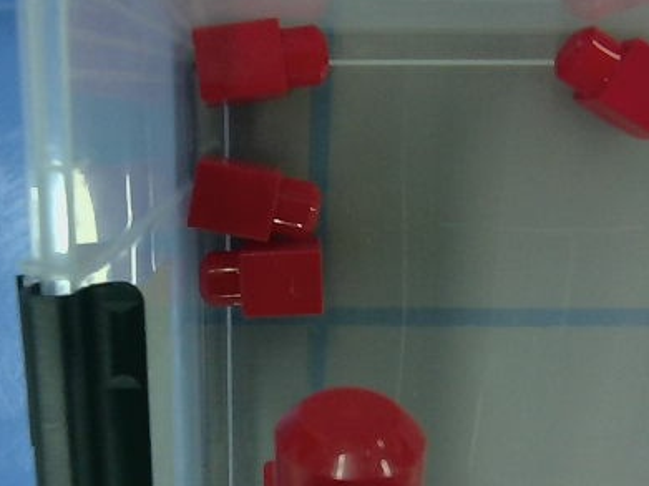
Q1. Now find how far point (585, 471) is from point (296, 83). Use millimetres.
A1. roughly 259 mm

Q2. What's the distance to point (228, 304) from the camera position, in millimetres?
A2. roughly 357 mm

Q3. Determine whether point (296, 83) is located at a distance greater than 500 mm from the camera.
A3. no

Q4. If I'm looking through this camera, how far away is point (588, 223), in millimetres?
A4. roughly 391 mm

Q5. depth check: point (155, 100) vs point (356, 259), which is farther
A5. point (356, 259)

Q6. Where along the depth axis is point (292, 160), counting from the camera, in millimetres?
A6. roughly 373 mm

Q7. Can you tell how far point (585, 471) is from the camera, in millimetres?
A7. roughly 419 mm

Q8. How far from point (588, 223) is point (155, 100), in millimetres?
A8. roughly 221 mm

